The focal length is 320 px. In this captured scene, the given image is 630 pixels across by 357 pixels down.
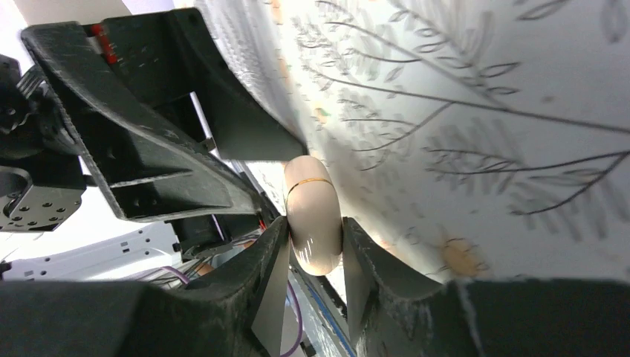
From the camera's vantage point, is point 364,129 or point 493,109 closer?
point 493,109

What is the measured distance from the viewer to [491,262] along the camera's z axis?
0.283ft

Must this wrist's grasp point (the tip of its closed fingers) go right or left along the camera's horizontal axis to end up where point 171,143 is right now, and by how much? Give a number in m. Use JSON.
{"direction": "left", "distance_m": 0.069}

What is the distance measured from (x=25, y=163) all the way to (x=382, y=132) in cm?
25.3

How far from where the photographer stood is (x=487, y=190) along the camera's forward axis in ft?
0.254

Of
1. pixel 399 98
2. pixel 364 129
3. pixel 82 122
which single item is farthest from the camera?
pixel 82 122

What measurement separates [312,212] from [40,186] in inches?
8.69

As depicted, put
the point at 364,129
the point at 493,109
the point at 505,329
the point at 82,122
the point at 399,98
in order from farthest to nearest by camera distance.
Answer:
the point at 82,122 > the point at 364,129 > the point at 399,98 > the point at 493,109 > the point at 505,329

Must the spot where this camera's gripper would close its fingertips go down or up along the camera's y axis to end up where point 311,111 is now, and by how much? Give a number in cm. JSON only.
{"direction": "up", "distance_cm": 5.4}

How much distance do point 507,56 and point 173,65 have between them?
0.184 metres

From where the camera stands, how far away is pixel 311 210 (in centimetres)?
12.8

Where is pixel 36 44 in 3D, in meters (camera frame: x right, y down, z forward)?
(-0.119, -0.058, 0.134)

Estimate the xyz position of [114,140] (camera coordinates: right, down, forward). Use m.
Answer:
(-0.107, -0.022, 0.167)

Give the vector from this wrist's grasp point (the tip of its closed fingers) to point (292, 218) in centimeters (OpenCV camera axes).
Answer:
(-1.0, -0.3, -1.6)

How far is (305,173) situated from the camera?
13.8 centimetres

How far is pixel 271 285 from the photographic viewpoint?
7.9 centimetres

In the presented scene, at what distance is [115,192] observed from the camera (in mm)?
169

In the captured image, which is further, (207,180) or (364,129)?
(207,180)

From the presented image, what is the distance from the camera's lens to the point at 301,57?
0.148 meters

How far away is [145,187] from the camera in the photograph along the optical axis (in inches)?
7.08

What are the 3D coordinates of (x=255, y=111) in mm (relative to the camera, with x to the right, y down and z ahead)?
(-38, -43, 193)

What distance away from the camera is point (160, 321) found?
0.032 metres

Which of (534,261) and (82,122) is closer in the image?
(534,261)

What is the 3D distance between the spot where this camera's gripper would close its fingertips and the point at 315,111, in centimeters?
5.4

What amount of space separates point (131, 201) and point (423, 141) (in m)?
0.160

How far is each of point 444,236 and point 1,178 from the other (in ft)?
0.940
